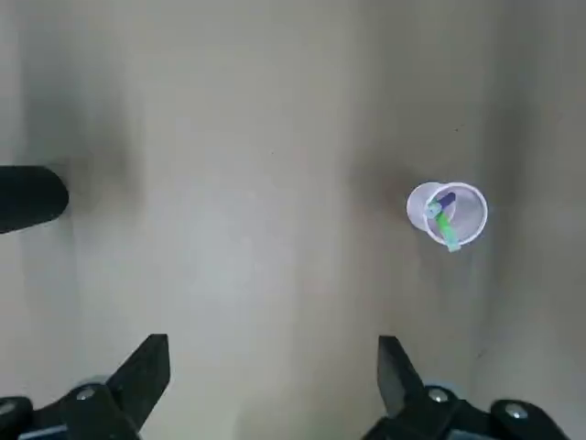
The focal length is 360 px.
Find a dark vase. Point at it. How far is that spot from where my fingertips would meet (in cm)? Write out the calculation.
Where the fingertips would meet: at (275, 340), depth ~ 15.6 cm
Dark vase: at (32, 196), depth ~ 50.3 cm
Ahead = object depth - fingertip depth = 50.3 - 15.6 = 34.7 cm
Right of the fingertips ~ -36.6 cm
Down from the fingertips ~ -9.1 cm
Distance = sqrt(ahead**2 + right**2 + down**2) = sqrt(34.7**2 + (-36.6)**2 + (-9.1)**2) = 51.2 cm
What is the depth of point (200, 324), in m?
0.63
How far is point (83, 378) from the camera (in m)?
0.65
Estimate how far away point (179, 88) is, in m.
0.56
